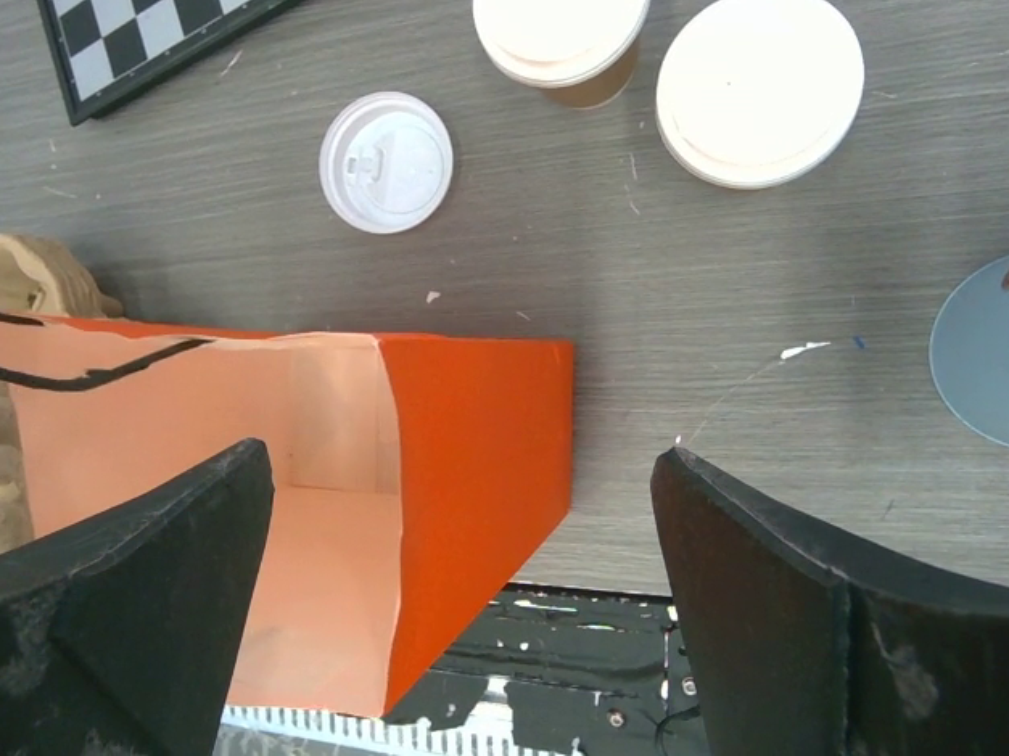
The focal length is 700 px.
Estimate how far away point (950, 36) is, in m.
0.371
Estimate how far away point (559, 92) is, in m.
0.391
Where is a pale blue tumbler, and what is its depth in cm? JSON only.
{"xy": [1008, 362], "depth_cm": 28.0}
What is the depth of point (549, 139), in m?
0.444
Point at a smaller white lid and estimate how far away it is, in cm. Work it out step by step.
Position in the image: (387, 161)
Edge pixels: (387, 92), (387, 234)
Size in the image = 234 − 92 = 142 px
Physical size ≈ 9.4 cm
Depth = focal length × physical size ÷ size in the image = 700 × 9.4 ÷ 142 = 46.3 cm
